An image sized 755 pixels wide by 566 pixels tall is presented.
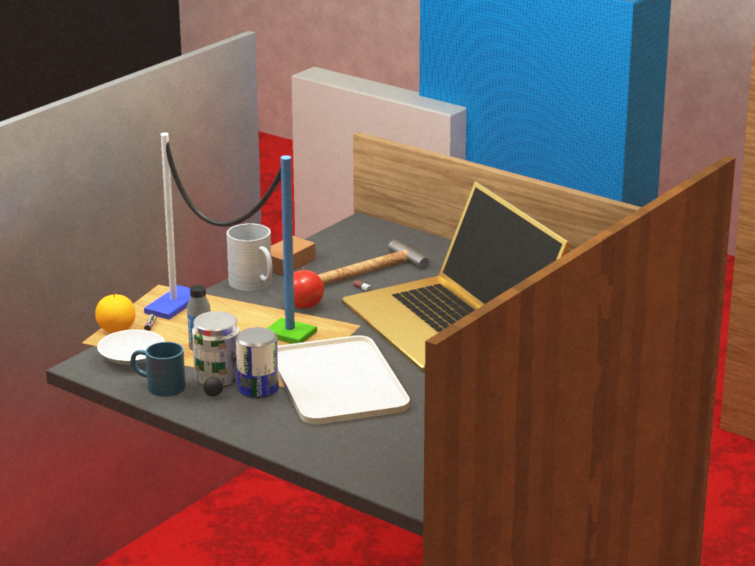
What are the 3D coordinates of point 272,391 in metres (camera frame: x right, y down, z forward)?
(-0.188, 0.194, 3.316)

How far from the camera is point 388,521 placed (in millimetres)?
2991

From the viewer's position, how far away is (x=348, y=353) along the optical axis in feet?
11.371

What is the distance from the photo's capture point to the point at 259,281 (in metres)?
3.718

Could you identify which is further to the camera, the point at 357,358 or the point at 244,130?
the point at 244,130

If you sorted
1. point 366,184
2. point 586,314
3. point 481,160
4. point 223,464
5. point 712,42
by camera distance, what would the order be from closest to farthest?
point 586,314 → point 366,184 → point 223,464 → point 481,160 → point 712,42

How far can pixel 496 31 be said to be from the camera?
4.569 meters

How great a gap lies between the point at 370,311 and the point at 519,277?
0.300 m

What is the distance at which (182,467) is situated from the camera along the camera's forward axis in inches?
170.05

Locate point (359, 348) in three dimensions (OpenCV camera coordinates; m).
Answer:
(-0.035, 0.124, 3.483)

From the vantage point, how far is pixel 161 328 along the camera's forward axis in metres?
3.570

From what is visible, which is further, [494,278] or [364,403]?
[494,278]

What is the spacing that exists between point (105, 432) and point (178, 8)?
2.947 meters

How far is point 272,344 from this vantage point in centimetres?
328.0

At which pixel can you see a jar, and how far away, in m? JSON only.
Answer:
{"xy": [215, 347], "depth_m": 3.309}

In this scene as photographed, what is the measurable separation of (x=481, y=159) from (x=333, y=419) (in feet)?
5.381

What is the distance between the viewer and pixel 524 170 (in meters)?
4.664

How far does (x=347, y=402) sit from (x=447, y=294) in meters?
0.470
